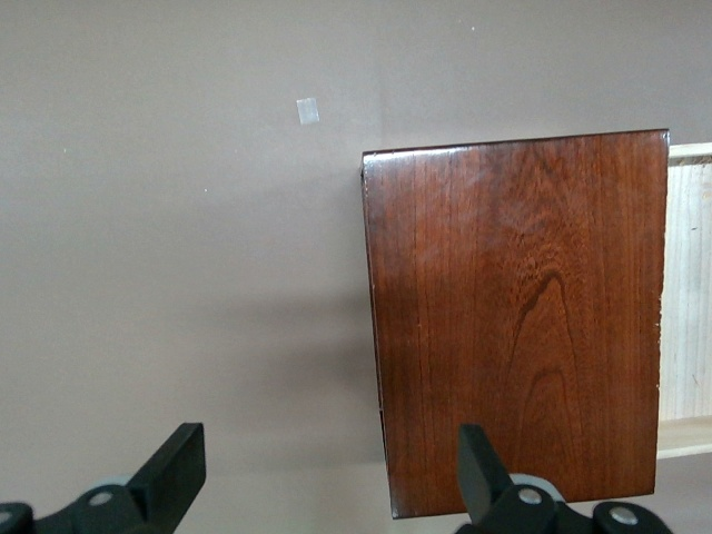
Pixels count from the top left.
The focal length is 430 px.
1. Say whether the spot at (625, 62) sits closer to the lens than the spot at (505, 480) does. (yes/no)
No.
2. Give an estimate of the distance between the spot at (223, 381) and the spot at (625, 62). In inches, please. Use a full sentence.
From the spot at (223, 381) to the spot at (625, 62) it is 26.7 inches.
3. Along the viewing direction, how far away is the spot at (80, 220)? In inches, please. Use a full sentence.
Looking through the camera, the spot at (80, 220) is about 22.1 inches away.
